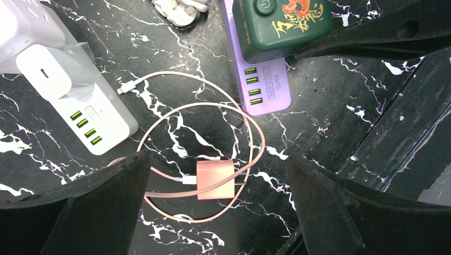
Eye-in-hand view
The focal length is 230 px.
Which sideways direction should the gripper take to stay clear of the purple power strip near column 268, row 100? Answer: left
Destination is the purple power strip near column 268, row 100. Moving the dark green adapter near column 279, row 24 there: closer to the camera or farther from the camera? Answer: farther
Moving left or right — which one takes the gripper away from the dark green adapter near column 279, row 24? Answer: left
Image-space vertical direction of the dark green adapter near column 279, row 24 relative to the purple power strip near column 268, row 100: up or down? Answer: up
